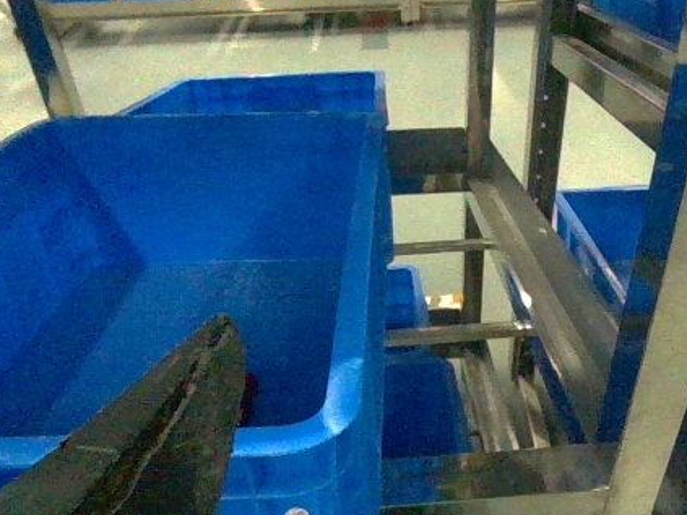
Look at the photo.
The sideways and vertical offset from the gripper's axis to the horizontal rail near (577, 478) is 92 mm to the right and 321 mm down.
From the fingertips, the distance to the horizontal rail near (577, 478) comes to 419 mm.
